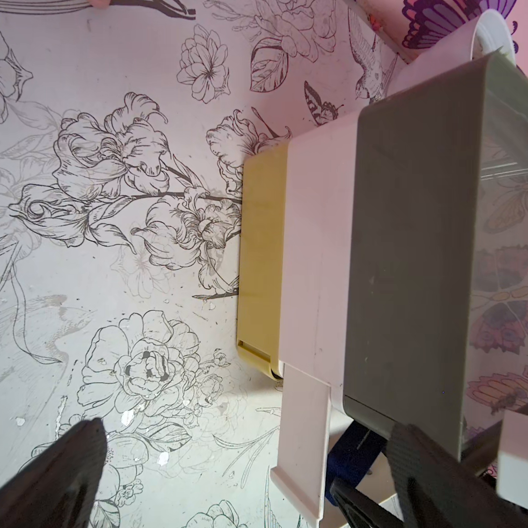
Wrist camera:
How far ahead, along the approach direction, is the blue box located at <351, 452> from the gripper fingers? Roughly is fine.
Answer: 85 mm
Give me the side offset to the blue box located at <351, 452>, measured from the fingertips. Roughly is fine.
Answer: 78 mm right
